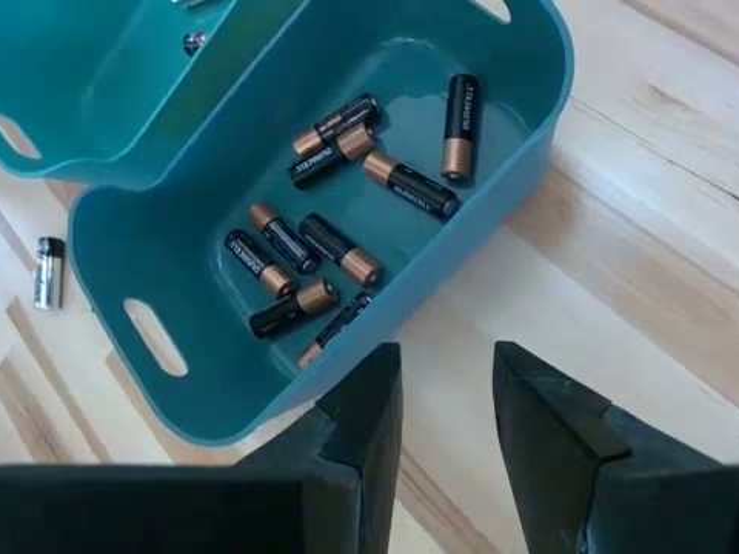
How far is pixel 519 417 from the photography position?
8.4 centimetres

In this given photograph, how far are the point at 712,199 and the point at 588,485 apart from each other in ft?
0.617

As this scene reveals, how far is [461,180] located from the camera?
9.34 inches

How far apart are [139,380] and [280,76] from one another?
15.5 centimetres

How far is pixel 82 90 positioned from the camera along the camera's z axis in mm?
360

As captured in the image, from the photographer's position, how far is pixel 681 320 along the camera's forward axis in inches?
7.76

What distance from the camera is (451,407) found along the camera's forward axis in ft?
0.757

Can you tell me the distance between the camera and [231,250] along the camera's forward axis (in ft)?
0.907

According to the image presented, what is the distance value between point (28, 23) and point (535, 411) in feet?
1.261

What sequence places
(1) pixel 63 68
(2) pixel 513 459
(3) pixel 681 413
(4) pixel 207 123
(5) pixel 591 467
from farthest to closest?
(1) pixel 63 68, (4) pixel 207 123, (3) pixel 681 413, (2) pixel 513 459, (5) pixel 591 467

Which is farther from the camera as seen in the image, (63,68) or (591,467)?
(63,68)

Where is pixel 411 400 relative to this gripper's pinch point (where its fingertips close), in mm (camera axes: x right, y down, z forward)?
(5, 40, 131)

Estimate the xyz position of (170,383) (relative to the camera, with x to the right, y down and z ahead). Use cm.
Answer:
(-8.3, 4.5, 21.3)

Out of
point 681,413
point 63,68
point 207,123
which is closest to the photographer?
point 681,413

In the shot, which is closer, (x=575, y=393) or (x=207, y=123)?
(x=575, y=393)

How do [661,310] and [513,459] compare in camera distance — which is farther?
[661,310]

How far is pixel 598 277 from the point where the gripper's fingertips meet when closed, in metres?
0.135

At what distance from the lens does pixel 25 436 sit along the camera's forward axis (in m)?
0.347

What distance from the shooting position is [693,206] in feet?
0.659

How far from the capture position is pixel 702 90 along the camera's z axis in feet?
0.673

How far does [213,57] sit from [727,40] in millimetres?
239

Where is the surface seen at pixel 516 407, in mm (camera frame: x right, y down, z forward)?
(25, 22, 85)

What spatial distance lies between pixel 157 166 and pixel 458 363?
0.633ft

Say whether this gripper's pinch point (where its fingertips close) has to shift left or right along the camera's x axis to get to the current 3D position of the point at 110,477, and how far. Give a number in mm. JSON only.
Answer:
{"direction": "left", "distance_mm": 34}

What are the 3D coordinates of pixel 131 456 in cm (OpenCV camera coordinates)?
(-14.3, 10.8, 30.7)

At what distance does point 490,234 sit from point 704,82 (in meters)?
0.110

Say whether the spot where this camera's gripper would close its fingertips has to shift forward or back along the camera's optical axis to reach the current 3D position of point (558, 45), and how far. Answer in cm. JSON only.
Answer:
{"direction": "forward", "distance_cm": 4.8}
